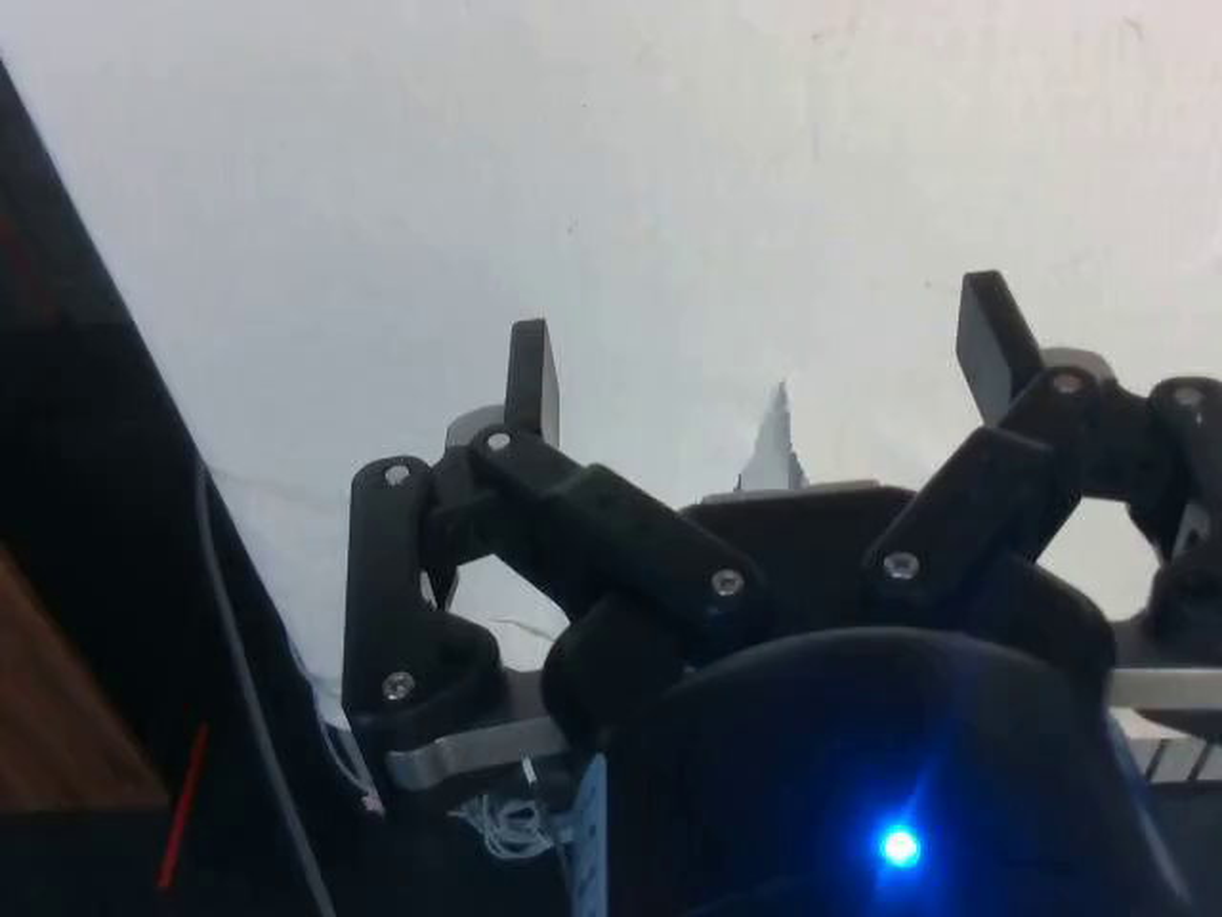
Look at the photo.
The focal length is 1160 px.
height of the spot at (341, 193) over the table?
Around 0.0 centimeters
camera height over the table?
Around 53.0 centimeters
